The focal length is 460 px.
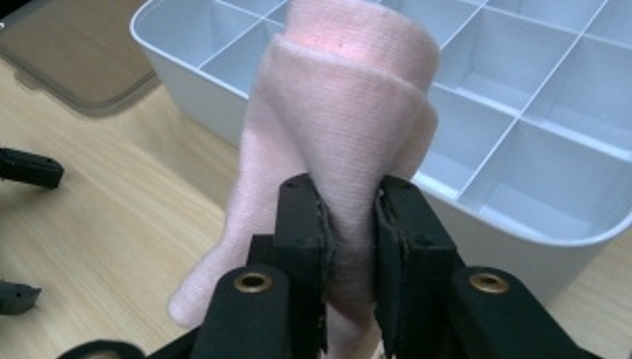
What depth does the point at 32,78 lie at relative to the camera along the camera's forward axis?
16.33 inches

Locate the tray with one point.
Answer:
(595,232)

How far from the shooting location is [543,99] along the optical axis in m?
0.266

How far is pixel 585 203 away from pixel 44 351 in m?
0.309

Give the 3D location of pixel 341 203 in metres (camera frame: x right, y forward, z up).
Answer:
(0.005, 0.093, -0.005)

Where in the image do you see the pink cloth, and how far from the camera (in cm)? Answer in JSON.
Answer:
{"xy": [338, 130], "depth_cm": 8.9}

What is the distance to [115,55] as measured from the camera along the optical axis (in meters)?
0.415

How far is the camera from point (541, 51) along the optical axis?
287mm

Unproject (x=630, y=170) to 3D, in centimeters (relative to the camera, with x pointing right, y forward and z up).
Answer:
(14.4, 21.0, 0.4)

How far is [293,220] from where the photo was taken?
0.081m

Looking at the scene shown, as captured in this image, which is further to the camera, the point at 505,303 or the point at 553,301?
the point at 553,301

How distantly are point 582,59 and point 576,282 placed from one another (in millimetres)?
133

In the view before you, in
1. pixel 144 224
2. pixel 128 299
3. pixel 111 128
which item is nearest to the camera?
pixel 128 299

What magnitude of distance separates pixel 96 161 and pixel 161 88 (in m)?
0.083

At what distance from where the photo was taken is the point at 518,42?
293 mm

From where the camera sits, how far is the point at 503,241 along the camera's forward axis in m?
0.179

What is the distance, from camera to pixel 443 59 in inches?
11.35

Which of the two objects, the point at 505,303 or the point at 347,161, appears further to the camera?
the point at 347,161

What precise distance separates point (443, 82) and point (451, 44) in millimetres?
27
